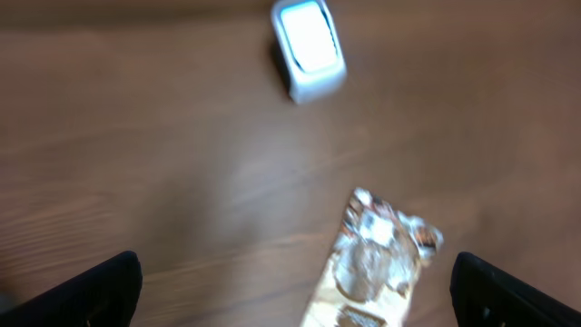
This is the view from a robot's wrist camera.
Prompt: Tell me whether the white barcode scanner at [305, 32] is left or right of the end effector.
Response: Right, no doubt.

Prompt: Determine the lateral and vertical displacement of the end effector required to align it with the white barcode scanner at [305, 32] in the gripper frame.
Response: It's 20 mm right and 56 mm up.

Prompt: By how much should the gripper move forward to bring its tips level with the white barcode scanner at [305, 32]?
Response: About 405 mm.

